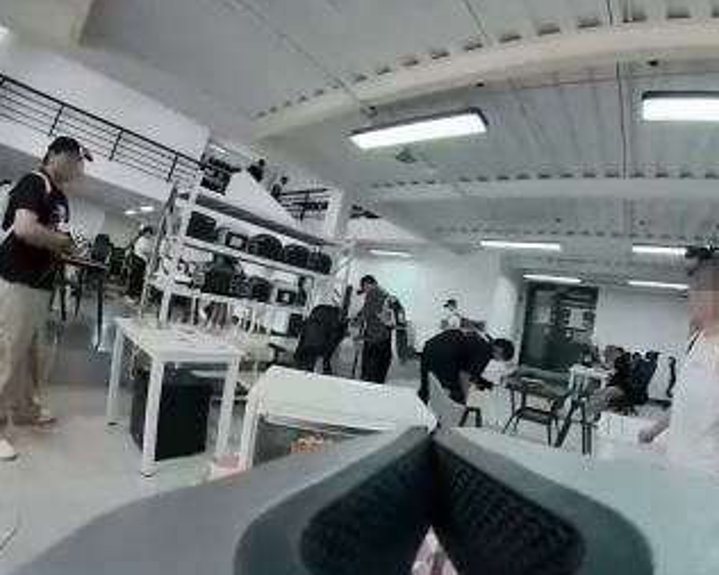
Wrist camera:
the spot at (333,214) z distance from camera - 4499 mm
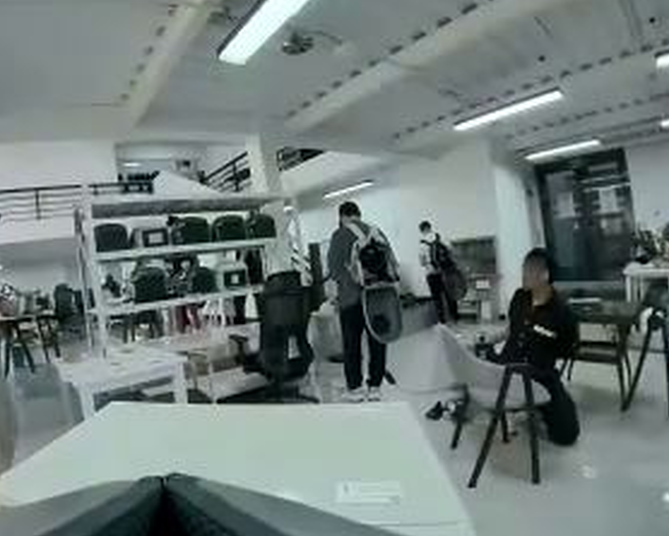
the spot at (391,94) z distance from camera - 4051 mm
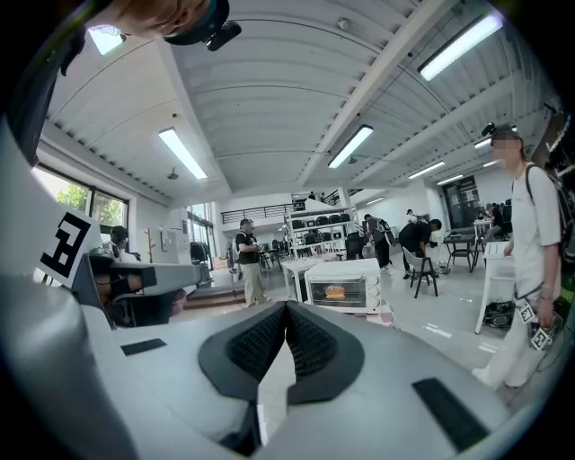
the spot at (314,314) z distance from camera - 83 mm
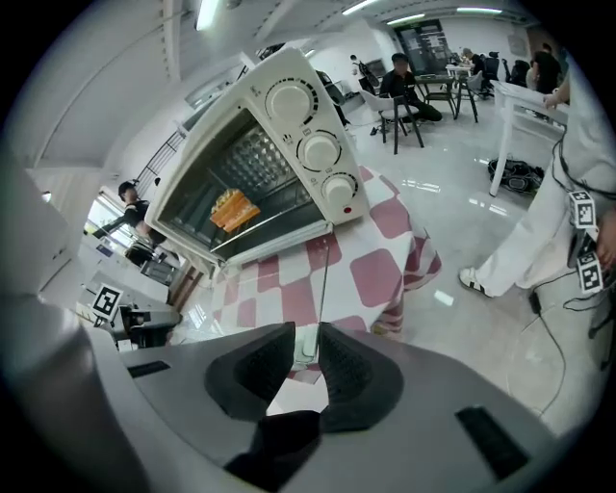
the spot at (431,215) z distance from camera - 899 mm
